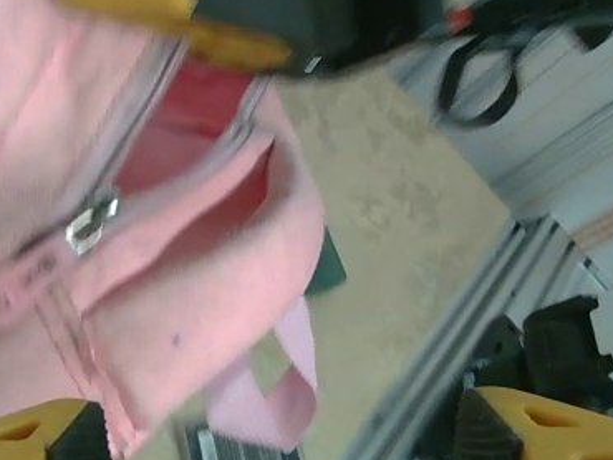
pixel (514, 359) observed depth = 544 millimeters
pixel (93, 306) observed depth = 173 millimeters
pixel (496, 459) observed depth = 82 millimeters
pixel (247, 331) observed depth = 203 millimeters
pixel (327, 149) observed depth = 649 millimeters
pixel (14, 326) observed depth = 162 millimeters
